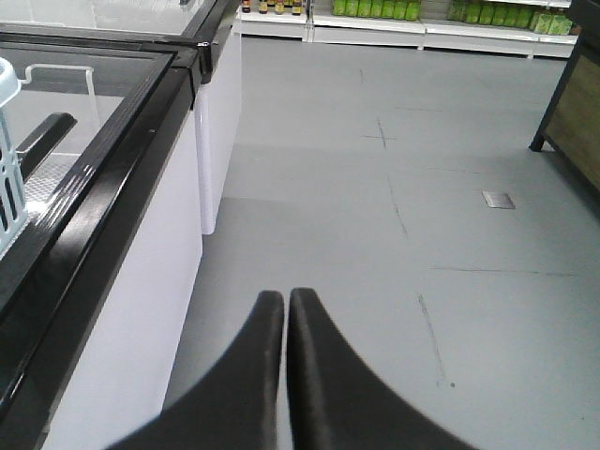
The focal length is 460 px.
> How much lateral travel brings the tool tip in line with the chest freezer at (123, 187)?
Maybe 6.9in left.
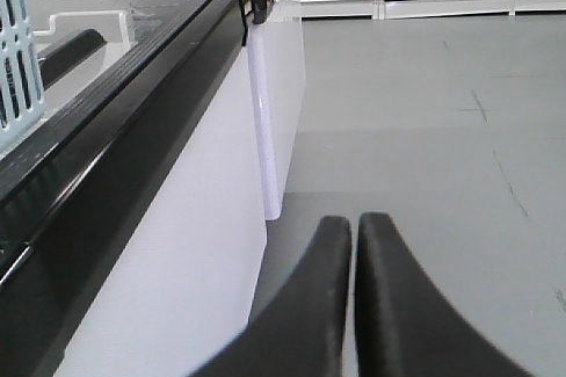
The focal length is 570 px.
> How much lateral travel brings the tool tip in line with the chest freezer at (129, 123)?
Maybe 6.7in left.
